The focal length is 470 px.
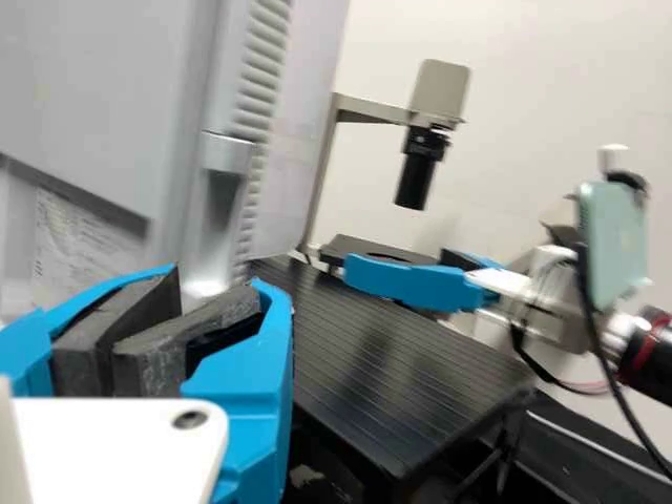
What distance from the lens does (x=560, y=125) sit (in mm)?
677

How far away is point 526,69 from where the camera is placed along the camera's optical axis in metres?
0.70

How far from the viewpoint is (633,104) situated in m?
0.62

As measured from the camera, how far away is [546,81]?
2.238ft

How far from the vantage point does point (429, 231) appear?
821mm

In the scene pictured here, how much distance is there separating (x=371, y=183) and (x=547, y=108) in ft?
1.05

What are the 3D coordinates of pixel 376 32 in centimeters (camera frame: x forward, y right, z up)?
(84.6, 7.8, 38.5)

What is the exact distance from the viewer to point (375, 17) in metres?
0.84

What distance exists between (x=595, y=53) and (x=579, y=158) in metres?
0.14

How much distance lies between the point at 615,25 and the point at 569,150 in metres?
0.17

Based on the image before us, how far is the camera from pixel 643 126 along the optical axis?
2.018 ft

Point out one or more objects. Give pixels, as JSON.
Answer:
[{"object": "door", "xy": [96, 95]}]

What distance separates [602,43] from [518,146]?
6.55 inches

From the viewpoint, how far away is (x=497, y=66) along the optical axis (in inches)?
28.49

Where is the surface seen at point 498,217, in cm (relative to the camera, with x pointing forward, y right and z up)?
(74.6, 26.1, 4.8)

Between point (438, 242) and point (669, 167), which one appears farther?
point (438, 242)
